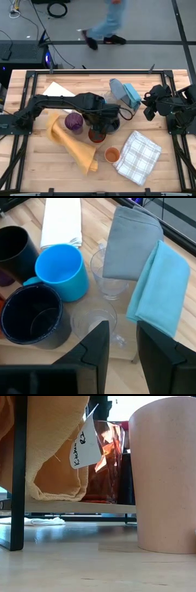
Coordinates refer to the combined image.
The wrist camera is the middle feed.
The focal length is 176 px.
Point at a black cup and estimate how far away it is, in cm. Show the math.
Pixel: (9, 247)
Edge pixels: (2, 268), (28, 235)
Span in pixels = √((28 − 2)² + (268 − 235)²) = 42 px
True span ≈ 7.5 cm
Depth = focal length × true span ÷ span in pixels = 176 × 7.5 ÷ 42 = 31.4 cm
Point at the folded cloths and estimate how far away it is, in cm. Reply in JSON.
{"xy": [159, 287], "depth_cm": 22.6}
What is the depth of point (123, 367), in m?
0.360
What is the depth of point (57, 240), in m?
0.516
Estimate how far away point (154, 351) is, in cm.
7.7
